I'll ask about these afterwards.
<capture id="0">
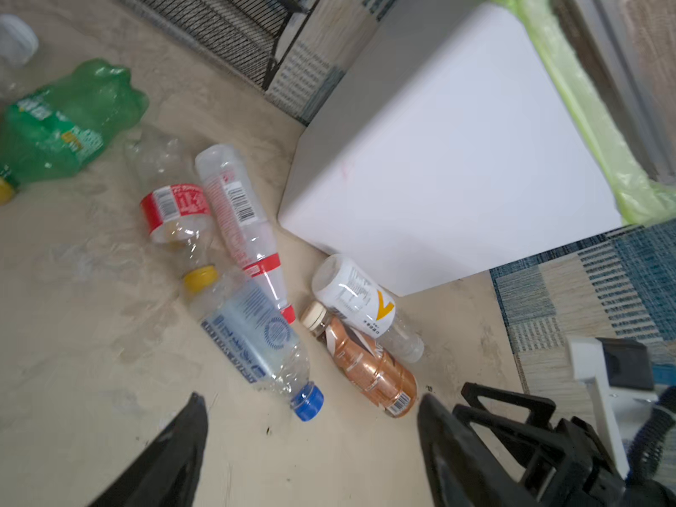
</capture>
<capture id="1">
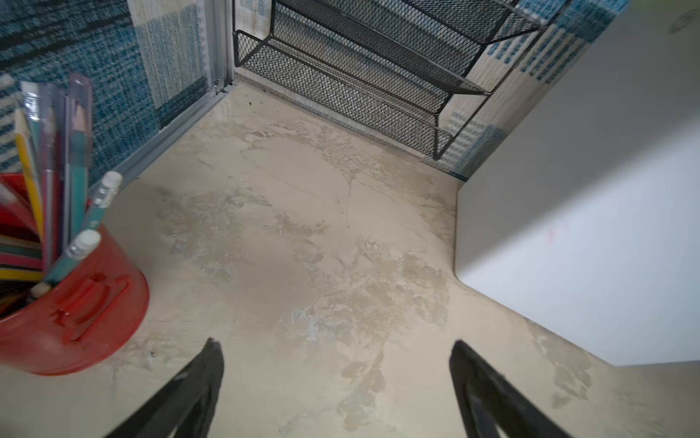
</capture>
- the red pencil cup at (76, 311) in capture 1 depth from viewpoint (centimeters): 14
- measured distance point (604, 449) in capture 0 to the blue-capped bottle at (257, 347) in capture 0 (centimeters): 29
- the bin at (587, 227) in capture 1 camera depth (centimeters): 23
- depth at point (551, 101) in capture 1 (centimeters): 31
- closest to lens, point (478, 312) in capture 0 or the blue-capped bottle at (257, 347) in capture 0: blue-capped bottle at (257, 347) in capture 0
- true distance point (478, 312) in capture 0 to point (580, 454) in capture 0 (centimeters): 48
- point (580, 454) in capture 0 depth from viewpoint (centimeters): 22
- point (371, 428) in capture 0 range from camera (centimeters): 37
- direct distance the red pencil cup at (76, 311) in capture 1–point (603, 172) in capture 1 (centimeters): 38
